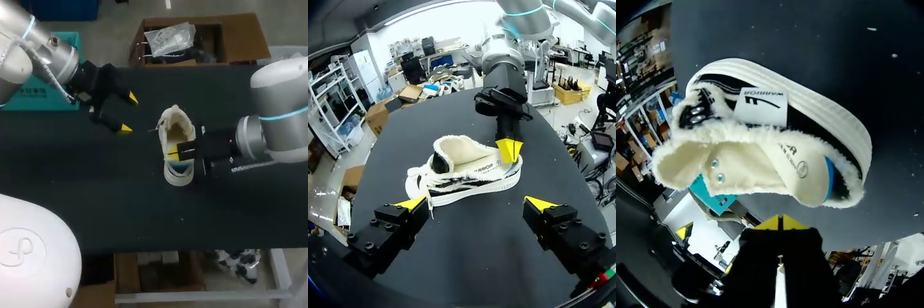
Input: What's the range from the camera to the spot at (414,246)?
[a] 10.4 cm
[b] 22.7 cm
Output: b
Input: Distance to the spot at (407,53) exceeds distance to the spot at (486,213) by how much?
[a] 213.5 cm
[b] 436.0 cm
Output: a
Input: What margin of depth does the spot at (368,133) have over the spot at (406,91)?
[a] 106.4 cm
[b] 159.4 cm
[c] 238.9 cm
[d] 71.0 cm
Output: a
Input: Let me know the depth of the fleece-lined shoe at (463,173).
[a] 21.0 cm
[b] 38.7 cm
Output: a
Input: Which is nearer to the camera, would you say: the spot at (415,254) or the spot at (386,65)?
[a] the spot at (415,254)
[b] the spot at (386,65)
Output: a
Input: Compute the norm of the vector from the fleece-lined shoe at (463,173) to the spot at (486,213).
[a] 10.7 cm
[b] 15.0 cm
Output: a
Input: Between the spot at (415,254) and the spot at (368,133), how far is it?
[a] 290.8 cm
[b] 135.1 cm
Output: a
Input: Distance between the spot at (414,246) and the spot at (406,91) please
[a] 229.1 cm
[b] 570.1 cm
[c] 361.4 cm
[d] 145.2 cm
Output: d
